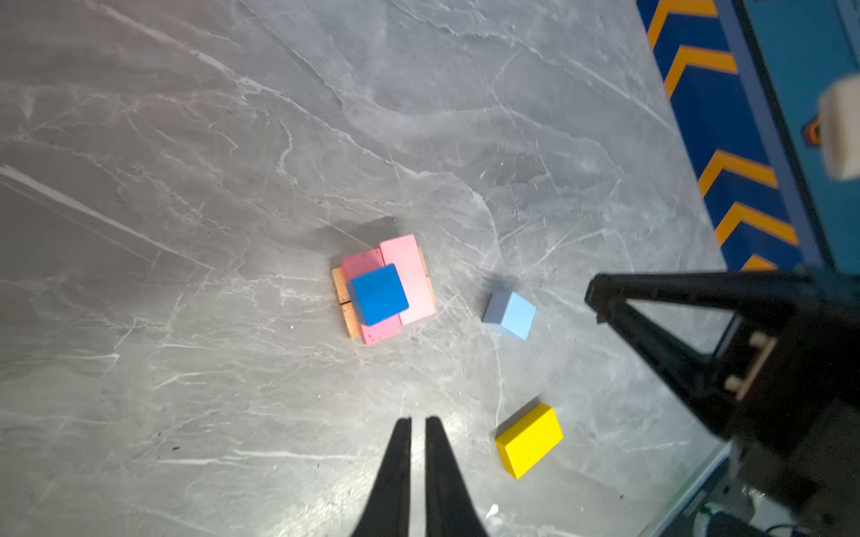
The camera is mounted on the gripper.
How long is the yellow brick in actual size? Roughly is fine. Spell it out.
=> sixty-four millimetres
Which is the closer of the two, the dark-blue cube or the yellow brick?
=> the dark-blue cube
